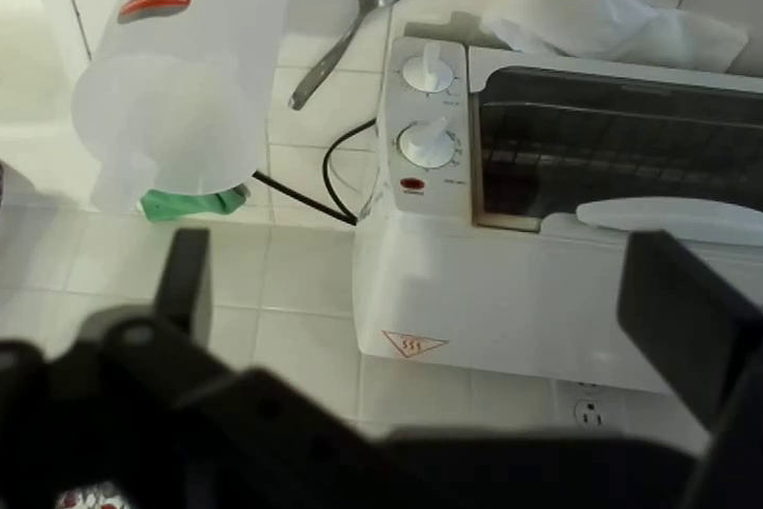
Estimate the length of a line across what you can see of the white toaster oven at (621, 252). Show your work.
True span: about 27.3 cm
Endpoints: (606, 384), (643, 66)
Span in pixels = sqrt((643 - 606)^2 + (384 - 66)^2) = 320 px
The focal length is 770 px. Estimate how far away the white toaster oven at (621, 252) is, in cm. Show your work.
Distance = focal length * true span / span in pixels = 770 * 27.3 / 320 = 65.7 cm
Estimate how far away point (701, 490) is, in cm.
7.6
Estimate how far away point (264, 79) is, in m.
0.496
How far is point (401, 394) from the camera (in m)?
0.782
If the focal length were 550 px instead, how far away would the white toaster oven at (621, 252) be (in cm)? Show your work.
Distance = focal length * true span / span in pixels = 550 * 27.3 / 320 = 46.9 cm
